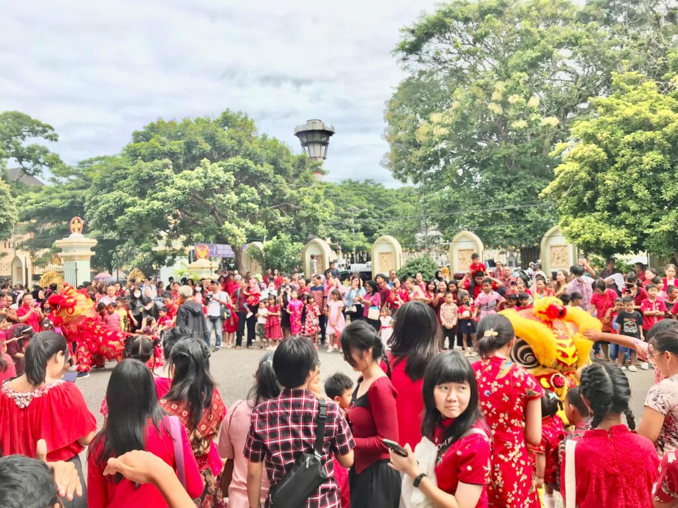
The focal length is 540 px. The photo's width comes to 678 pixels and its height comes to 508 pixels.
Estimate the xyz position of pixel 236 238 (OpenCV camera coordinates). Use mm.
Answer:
(-4657, -704, 24531)

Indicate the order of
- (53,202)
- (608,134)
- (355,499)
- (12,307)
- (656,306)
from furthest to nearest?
1. (53,202)
2. (608,134)
3. (12,307)
4. (656,306)
5. (355,499)

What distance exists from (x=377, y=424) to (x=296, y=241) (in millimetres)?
24830

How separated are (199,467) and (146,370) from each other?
1.06m

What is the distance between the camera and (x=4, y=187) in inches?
1136

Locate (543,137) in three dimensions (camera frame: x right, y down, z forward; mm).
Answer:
(9474, -5420, 25156)

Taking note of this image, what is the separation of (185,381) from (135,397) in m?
0.81

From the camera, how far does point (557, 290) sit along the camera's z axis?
32.0ft

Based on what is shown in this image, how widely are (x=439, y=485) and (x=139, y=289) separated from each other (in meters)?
12.0

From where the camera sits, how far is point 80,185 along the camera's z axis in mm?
31953

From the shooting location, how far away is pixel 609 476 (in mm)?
2264

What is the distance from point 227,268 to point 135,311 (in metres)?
17.5

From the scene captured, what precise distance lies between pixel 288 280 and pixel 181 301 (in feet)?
16.9

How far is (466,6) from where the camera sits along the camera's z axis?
27062 mm

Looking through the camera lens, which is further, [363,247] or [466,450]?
[363,247]

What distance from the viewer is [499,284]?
1041 centimetres

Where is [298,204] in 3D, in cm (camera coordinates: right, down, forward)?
(-204, -247, 2712)

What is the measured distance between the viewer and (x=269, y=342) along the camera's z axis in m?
12.7

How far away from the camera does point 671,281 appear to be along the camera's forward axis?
9141 millimetres

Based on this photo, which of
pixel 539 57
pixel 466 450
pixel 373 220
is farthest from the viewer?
pixel 373 220

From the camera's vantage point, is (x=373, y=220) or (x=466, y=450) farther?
(x=373, y=220)

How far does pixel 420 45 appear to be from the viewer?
2856cm

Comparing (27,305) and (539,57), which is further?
(539,57)
